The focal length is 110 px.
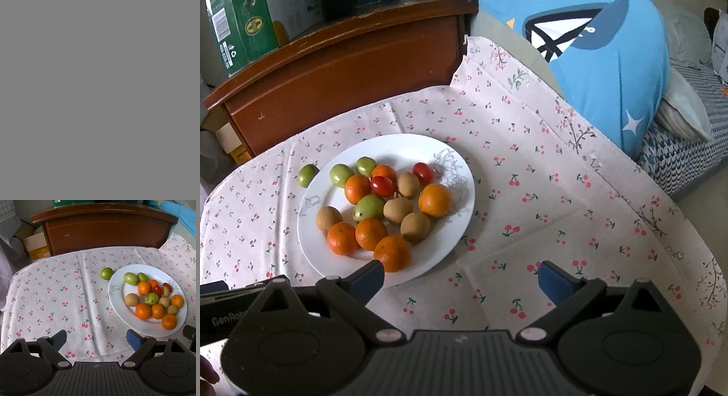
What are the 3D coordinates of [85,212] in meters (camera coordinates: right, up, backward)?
(-0.032, 0.237, -0.246)

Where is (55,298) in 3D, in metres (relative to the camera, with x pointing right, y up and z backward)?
(-0.099, 0.001, -0.250)

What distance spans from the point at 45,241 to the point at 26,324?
375 millimetres

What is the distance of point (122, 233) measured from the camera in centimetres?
32.9

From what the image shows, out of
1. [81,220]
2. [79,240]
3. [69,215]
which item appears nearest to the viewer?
[69,215]

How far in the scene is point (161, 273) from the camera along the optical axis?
10.96 inches

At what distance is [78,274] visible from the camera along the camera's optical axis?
0.292 m

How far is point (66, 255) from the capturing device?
1.122 ft

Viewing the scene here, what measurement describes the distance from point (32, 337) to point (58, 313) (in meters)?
0.078

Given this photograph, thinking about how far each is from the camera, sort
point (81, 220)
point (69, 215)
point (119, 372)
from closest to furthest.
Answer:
1. point (119, 372)
2. point (69, 215)
3. point (81, 220)

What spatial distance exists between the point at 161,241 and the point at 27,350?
0.507 meters

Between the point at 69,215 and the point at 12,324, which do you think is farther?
the point at 69,215

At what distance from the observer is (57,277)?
28.9 centimetres

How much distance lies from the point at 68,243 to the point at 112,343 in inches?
12.74

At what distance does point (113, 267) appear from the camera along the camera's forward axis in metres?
0.307

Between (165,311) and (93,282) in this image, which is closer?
(165,311)

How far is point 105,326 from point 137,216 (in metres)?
0.340

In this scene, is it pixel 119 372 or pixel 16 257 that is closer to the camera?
pixel 119 372

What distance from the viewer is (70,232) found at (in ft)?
0.991

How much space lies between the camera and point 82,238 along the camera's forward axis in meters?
0.327

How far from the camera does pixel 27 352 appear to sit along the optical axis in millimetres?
65

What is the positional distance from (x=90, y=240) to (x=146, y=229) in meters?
0.201

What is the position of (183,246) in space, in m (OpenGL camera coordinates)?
(0.297, 0.185, -0.276)
